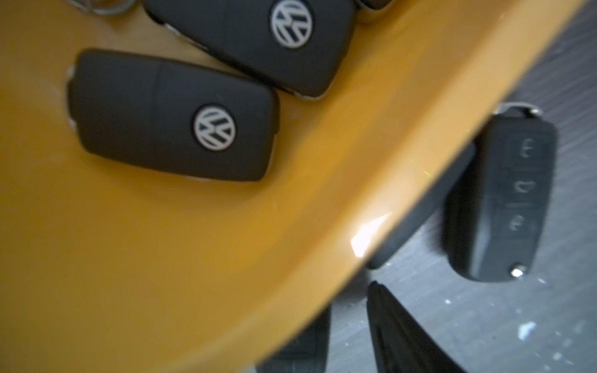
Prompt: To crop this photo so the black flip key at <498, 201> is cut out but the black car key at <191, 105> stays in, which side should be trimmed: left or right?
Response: right

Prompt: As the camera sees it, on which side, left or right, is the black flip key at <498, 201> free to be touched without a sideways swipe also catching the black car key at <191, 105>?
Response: right

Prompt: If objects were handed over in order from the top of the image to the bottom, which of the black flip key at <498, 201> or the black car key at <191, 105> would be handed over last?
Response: the black flip key

